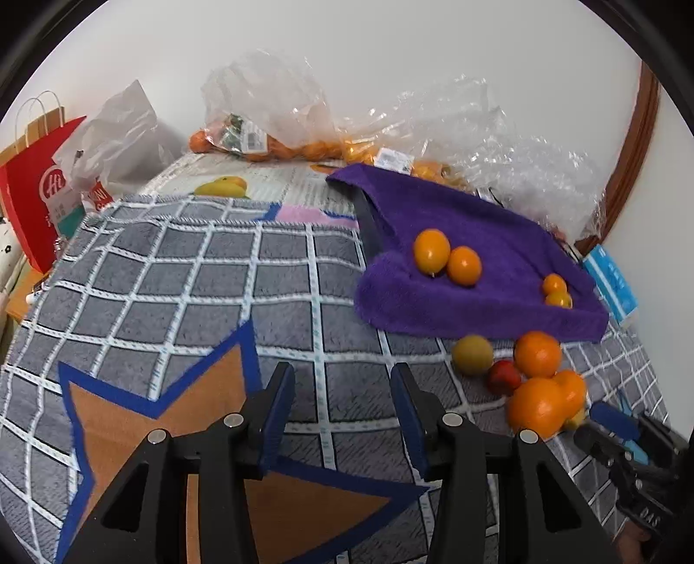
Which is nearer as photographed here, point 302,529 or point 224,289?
point 302,529

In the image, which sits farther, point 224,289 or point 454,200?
point 454,200

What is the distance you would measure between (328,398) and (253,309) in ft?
0.22

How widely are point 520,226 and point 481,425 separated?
0.35 metres

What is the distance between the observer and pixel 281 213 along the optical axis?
0.23 meters

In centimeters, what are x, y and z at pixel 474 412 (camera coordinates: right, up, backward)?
(8.0, -6.7, -13.7)

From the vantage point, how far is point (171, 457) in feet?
0.19

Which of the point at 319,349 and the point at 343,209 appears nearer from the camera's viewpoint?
the point at 319,349

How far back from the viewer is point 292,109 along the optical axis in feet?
0.76

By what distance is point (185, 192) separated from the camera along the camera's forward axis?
226 millimetres

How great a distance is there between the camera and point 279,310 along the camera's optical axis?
15.6 centimetres

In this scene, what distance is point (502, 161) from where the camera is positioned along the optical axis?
0.34m

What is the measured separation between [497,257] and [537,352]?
0.519ft

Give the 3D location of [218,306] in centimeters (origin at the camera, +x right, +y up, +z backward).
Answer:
(-7.5, -0.3, -15.0)

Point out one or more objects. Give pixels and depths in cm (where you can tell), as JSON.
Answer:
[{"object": "tray", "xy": [477, 217], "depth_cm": 32.9}, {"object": "red paper bag", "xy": [31, 190]}]

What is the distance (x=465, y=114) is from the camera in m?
0.33

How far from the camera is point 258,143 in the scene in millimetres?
285

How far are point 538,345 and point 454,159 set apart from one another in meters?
0.34
